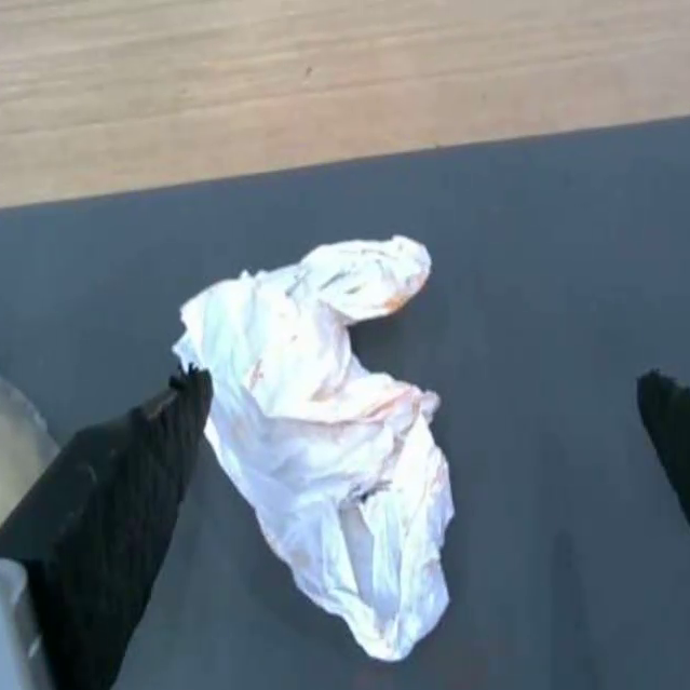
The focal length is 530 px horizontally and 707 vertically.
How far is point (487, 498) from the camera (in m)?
0.149
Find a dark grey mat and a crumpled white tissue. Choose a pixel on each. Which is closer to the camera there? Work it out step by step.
Dark grey mat: at (622, 270), depth ~ 18.7 cm
Crumpled white tissue: at (332, 431), depth ~ 13.7 cm
Depths: 13.7 < 18.7
Closer: crumpled white tissue
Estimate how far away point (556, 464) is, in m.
0.154
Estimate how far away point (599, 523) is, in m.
0.147
